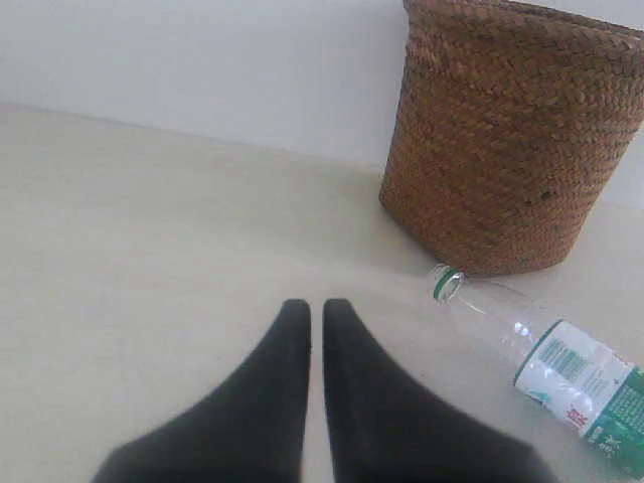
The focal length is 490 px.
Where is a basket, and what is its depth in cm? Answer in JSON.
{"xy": [503, 136], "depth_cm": 41.1}
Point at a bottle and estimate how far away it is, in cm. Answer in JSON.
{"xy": [547, 364], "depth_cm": 35.6}
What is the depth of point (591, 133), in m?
0.398
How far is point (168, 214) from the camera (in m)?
0.499
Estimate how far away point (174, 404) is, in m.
0.319
